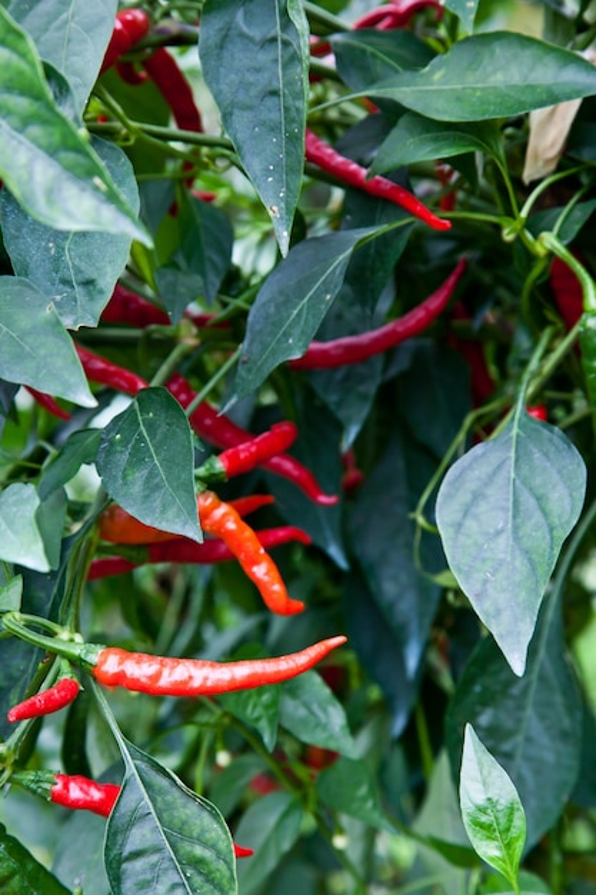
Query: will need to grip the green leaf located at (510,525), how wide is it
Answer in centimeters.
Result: 3.8 cm
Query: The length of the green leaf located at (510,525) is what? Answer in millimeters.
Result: 76 mm
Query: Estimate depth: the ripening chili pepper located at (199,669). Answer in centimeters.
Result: 43.8 cm
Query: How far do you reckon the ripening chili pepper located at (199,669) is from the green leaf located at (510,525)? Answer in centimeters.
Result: 9.8 cm
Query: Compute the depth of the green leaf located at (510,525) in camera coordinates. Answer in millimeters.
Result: 460 mm
